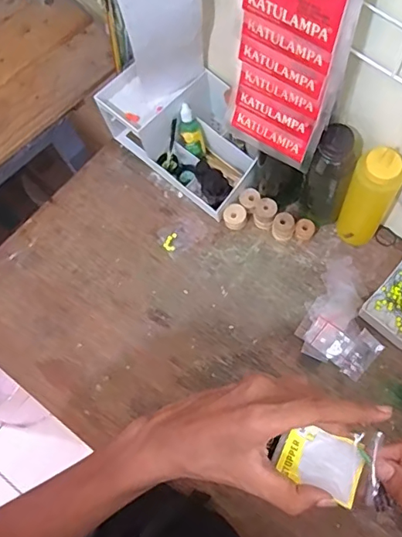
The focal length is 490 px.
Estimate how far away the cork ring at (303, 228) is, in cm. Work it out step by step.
Opposite edges: (305, 218), (305, 241)
Actual size ≈ 3.4 cm
Size in the image = 241 - 218 = 23 px
Distance = focal length · actual size / size in the image = 490 · 3.4 / 23 = 72.4 cm
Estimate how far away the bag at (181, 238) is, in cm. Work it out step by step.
Opposite edges: (160, 246), (205, 224)
Actual size ≈ 7.4 cm
Size in the image = √((205 - 160)² + (246 - 224)²) = 50 px
Distance = focal length · actual size / size in the image = 490 · 7.4 / 50 = 72.5 cm
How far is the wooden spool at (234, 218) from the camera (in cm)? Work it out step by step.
Opposite edges: (234, 203), (234, 230)
Actual size ≈ 4.1 cm
Size in the image = 230 - 203 = 27 px
Distance = focal length · actual size / size in the image = 490 · 4.1 / 27 = 74.4 cm
